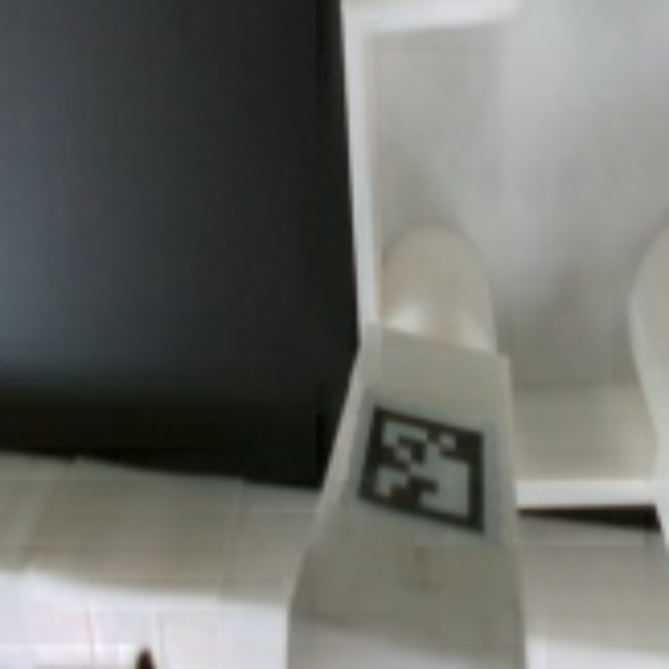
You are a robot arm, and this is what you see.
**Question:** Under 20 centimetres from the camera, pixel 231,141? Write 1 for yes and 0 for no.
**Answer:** 1

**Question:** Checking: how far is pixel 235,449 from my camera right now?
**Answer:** 19.7 centimetres

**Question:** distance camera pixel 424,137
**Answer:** 16.2 centimetres

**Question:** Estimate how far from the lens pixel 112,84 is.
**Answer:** 17.2 centimetres

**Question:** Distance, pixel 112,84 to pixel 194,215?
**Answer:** 2.7 centimetres

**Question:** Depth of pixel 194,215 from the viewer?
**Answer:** 17.9 centimetres

